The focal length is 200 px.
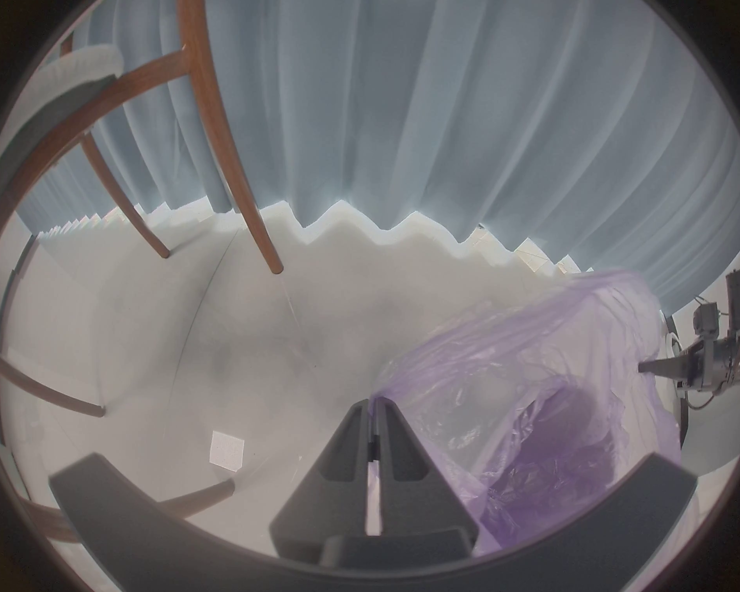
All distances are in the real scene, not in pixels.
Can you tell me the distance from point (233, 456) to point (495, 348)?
19.65 inches

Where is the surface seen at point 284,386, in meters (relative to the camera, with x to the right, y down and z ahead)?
(-0.140, 0.148, 0.300)

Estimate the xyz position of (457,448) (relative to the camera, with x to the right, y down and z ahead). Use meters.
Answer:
(0.129, 0.224, 0.239)

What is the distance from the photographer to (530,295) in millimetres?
460

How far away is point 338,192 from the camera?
44.1 centimetres

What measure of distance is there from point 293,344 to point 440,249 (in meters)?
0.396

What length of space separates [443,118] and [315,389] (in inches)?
20.74

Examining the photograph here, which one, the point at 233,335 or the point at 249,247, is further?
the point at 249,247

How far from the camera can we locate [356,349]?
13.59 inches

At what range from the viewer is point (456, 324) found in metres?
0.383

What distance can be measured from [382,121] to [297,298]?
0.354 meters

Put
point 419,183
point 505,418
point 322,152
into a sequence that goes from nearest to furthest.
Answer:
point 505,418
point 322,152
point 419,183

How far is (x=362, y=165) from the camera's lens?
1.195ft

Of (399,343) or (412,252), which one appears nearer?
(399,343)

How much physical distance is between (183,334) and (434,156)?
0.616 m

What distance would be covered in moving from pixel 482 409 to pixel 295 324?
35.3cm

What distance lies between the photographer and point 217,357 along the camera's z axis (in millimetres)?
297

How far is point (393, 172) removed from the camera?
334mm

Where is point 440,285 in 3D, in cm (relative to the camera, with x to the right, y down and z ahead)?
(15.5, -2.4, 43.0)

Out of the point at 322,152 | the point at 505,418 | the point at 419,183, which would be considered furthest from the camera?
the point at 419,183

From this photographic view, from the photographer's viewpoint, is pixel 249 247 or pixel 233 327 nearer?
pixel 233 327

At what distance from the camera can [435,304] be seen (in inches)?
16.00

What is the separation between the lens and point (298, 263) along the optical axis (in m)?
0.408
